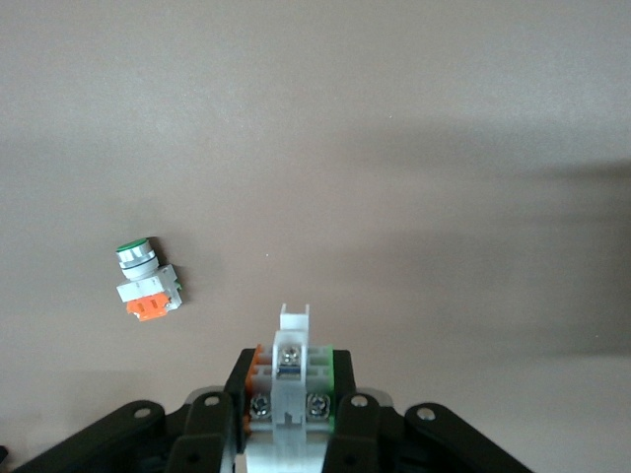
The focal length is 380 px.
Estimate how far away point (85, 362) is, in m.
0.358
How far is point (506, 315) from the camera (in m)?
0.335
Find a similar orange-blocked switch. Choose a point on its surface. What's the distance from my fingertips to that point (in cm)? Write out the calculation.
Where the fingertips would meet: at (294, 385), depth ≈ 16.4 cm
Similar orange-blocked switch: at (150, 307), depth ≈ 30.8 cm
Ahead = object depth - fingertip depth = 30.8 - 16.4 = 14.4 cm
Right of the fingertips ≈ -12.6 cm
Down from the fingertips ≈ -0.8 cm
Total distance = sqrt(ahead^2 + right^2 + down^2) = sqrt(14.4^2 + (-12.6)^2 + (-0.8)^2) = 19.2 cm
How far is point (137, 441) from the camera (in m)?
0.102
